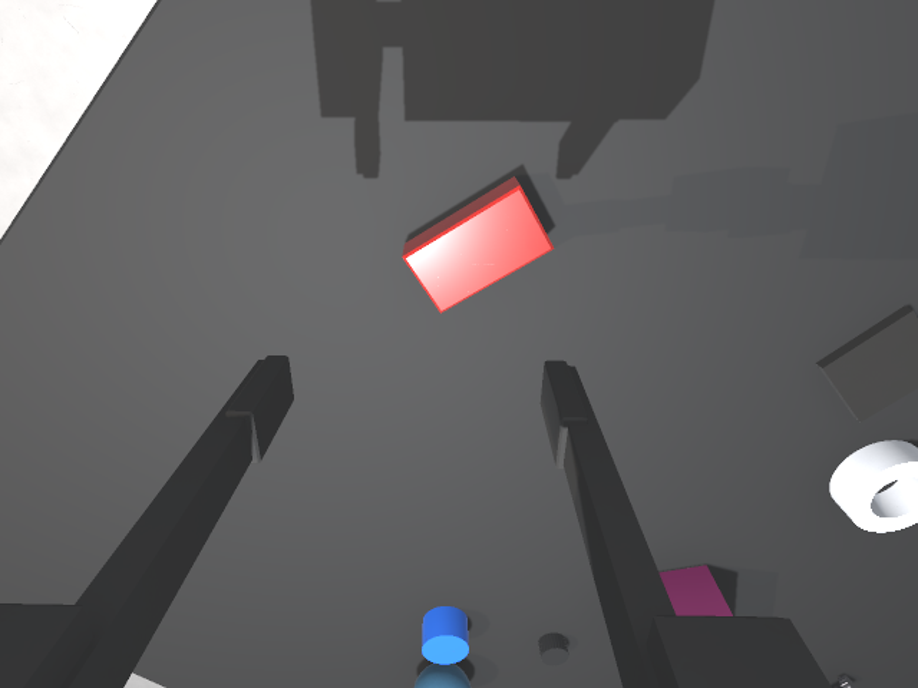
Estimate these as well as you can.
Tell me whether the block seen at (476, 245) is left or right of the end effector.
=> Right.
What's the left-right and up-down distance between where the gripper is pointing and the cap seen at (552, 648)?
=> 7.6 cm to the right, 29.3 cm down.
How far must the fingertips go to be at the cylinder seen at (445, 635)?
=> ~28.7 cm.
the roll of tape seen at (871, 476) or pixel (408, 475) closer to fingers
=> Pixel (408, 475).
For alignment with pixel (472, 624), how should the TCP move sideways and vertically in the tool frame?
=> 1.9 cm to the right, 28.0 cm down.
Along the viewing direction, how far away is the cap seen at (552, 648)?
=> ~38.1 cm.
